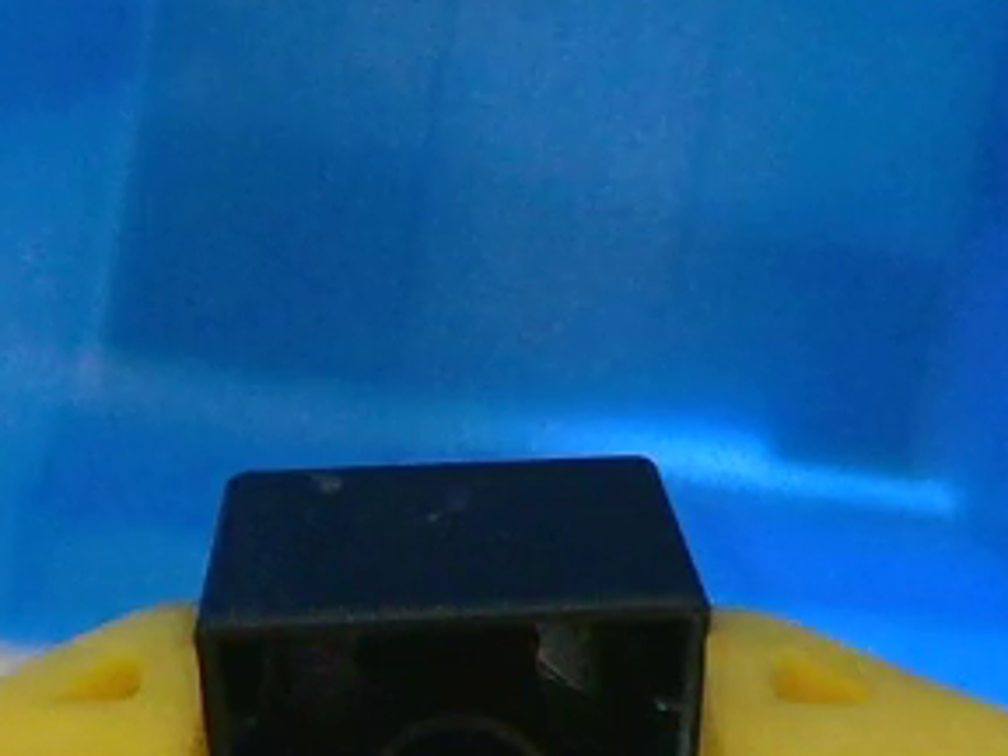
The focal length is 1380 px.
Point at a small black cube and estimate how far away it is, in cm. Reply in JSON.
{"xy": [453, 652], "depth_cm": 7.9}
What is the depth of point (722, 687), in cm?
7.8
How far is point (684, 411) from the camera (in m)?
0.207
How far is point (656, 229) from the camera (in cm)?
20.3
